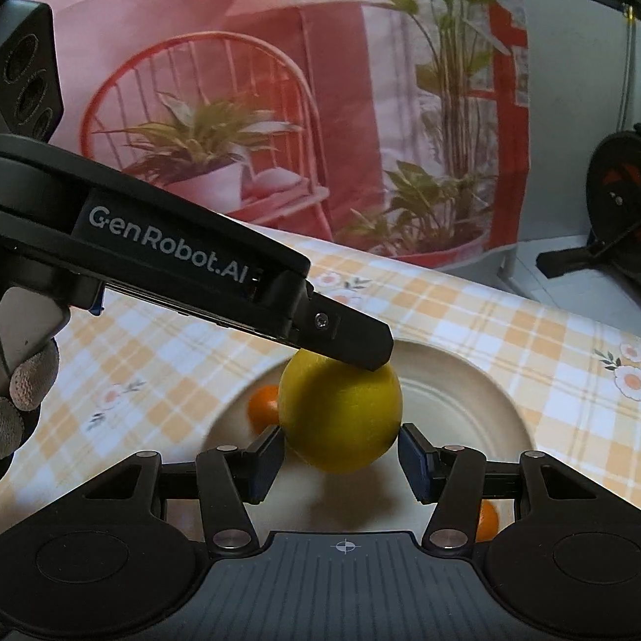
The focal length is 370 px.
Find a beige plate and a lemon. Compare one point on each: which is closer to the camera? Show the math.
Beige plate: at (455, 404), depth ~ 22.5 cm
Lemon: at (339, 414), depth ~ 12.6 cm
Comparison: 12.6 < 22.5
Closer: lemon
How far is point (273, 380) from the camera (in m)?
0.24
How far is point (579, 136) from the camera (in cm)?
92.4
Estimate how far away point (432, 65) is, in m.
0.52
